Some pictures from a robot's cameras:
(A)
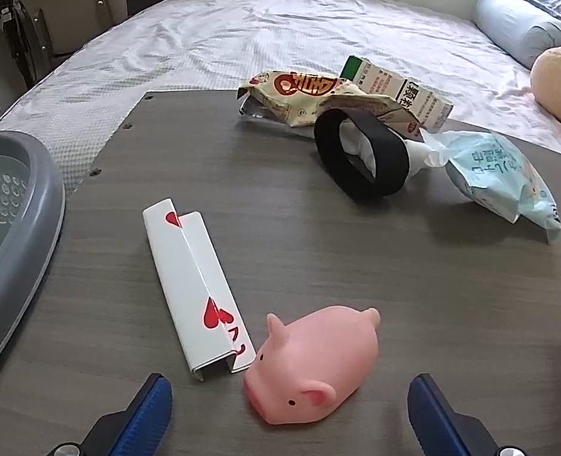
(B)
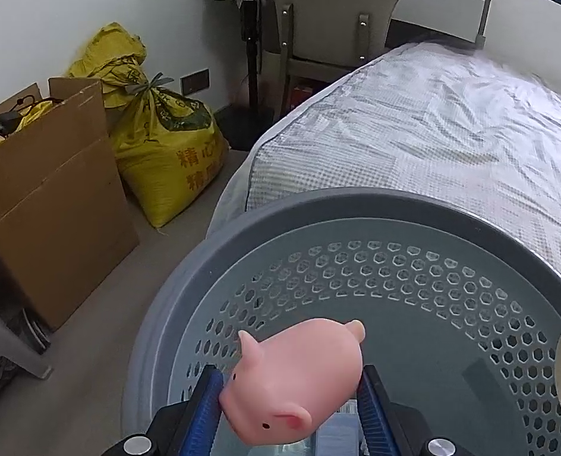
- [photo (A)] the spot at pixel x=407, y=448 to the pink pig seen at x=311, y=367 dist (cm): 5.2
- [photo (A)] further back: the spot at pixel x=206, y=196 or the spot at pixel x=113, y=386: spot at pixel x=206, y=196
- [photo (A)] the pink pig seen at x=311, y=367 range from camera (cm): 10.4
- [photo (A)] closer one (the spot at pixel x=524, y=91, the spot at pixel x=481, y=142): spot at pixel x=481, y=142
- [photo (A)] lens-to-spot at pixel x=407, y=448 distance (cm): 10.9
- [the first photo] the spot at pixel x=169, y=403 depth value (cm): 10.5
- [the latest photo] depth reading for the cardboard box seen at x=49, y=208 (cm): 72.6
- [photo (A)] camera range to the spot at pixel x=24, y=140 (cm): 20.5
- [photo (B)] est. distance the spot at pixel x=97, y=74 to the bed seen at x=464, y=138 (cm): 95.0
